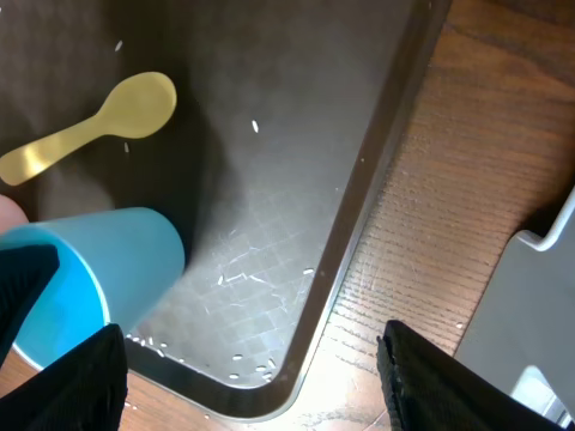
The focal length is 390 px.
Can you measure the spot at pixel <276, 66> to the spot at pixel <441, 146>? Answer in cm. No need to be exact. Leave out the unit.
9
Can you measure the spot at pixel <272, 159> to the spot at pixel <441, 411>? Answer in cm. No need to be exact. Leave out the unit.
16
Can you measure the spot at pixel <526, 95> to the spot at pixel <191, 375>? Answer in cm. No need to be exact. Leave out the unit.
25
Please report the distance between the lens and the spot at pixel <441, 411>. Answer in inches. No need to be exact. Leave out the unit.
3
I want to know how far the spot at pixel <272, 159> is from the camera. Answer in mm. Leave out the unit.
213
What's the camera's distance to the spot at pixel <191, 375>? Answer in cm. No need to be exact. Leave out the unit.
27
